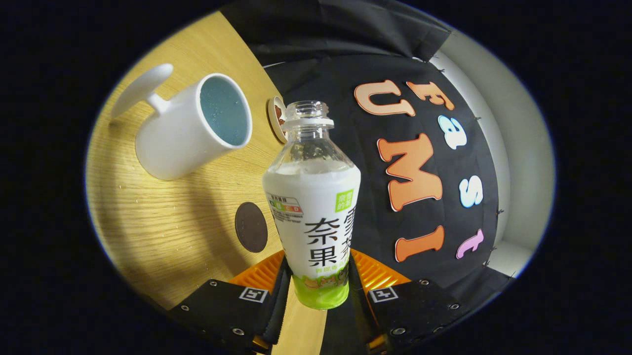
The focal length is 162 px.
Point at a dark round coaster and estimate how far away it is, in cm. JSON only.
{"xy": [251, 227], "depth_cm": 25.5}
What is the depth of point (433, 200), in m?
0.604
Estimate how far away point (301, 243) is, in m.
0.088
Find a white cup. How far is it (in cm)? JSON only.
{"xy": [192, 126], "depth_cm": 6.0}
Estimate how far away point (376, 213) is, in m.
0.622
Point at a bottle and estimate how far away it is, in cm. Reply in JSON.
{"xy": [312, 207], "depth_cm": 7.6}
